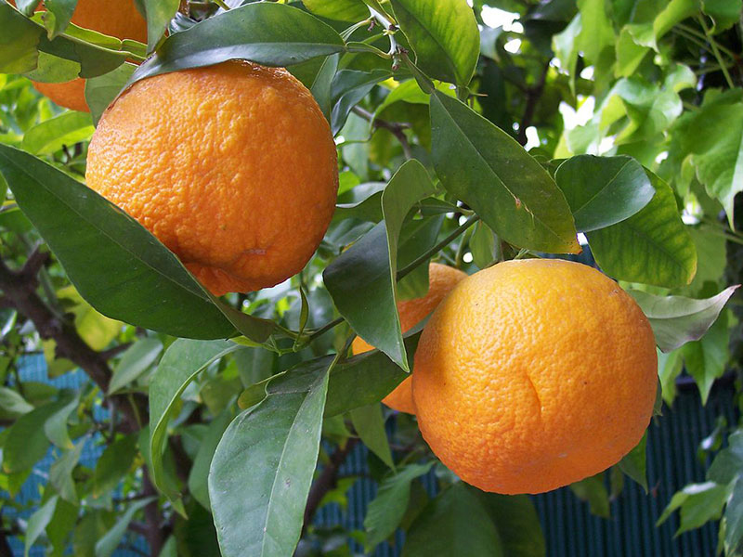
* **estimated depth of the green stem near (405, 270):** 36 cm.
* **range to the orange fruit near (221, 170):** 31 cm.
* **range to the green leaf near (379, 267):** 34 cm.
